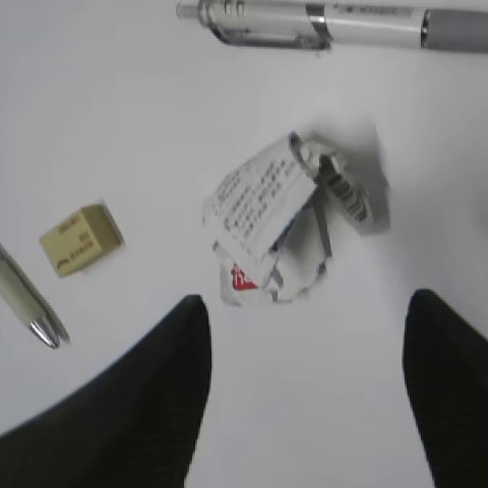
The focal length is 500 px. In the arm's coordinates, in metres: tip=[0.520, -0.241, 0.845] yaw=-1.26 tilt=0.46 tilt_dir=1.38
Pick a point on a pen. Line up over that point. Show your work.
Pen: at (2, 277)
Where the gripper would land: (377, 259)
Gap right in the picture ≈ -0.187 m
Gap up in the picture ≈ -0.025 m
Picture right, in the arm's axes = (cos(yaw), sin(yaw)) = (cos(-1.26), sin(-1.26)) = (0.306, -0.952)
Picture up, in the arm's axes = (-sin(yaw), cos(yaw)) = (0.952, 0.306)
Move = gap right × picture right + gap up × picture up = -0.187 × (0.306, -0.952) + (-0.025) × (0.952, 0.306) = (-0.081, 0.170) m
Target = tip + move = (0.520, -0.241) + (-0.081, 0.170) = (0.439, -0.071) m
Distance to move = √((-0.081)² + 0.170²) = 0.188 m
Lined up before the move (within 0.02 m)? 0.188 ≥ 0.02, so no
